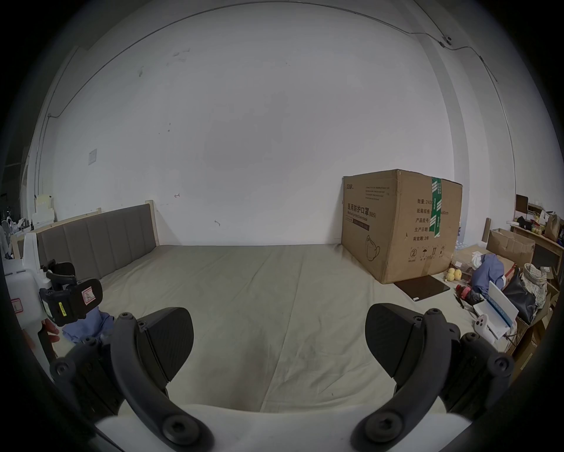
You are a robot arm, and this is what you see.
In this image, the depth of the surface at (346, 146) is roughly 1044 mm.
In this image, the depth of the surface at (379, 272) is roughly 665 mm.
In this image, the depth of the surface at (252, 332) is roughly 418 mm.
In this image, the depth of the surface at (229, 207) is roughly 1145 mm.
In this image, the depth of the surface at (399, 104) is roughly 924 mm.
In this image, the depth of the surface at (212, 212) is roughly 1151 mm.
